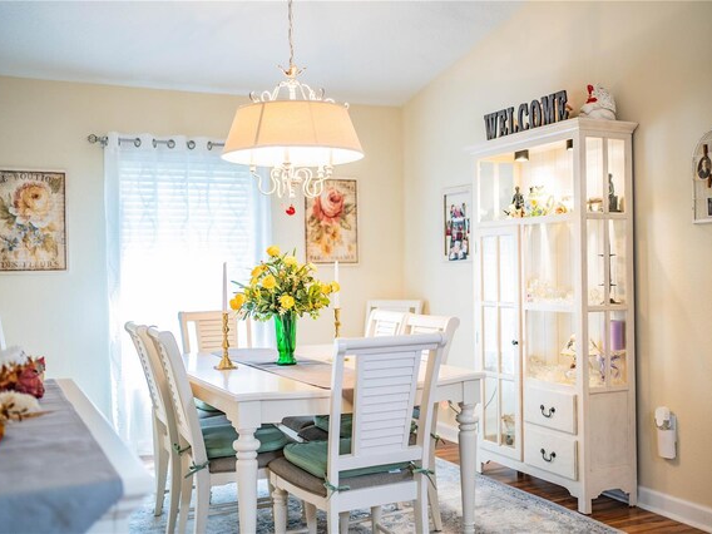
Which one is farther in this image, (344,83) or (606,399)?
(344,83)

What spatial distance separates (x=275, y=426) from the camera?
3.56m

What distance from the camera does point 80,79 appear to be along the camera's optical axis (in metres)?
5.09

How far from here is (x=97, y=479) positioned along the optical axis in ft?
4.59

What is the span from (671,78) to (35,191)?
12.4ft

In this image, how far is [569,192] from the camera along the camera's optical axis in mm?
4094

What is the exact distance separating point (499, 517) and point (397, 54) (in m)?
3.06

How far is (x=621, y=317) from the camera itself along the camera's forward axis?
3.97 m

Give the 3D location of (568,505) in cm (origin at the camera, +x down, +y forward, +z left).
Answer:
(123, 398, -109)

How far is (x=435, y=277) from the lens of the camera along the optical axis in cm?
573

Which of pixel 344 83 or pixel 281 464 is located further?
pixel 344 83

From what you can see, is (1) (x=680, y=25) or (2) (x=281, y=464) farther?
(1) (x=680, y=25)

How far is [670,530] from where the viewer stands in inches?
140

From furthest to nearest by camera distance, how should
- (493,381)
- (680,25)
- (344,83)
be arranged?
(344,83), (493,381), (680,25)

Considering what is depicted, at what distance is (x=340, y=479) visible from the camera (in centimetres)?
282

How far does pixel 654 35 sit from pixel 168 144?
313cm

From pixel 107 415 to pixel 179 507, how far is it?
5.96ft

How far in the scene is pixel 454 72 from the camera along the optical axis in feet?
17.9

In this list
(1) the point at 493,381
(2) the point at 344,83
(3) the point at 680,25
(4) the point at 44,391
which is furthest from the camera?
(2) the point at 344,83

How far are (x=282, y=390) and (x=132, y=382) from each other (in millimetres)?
2559

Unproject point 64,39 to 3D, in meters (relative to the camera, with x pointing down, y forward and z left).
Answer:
(-1.32, 4.56, 1.69)

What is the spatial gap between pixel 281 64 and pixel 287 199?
1.02 m

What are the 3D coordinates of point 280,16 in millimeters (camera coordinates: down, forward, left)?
(-1481, 4618, 449)
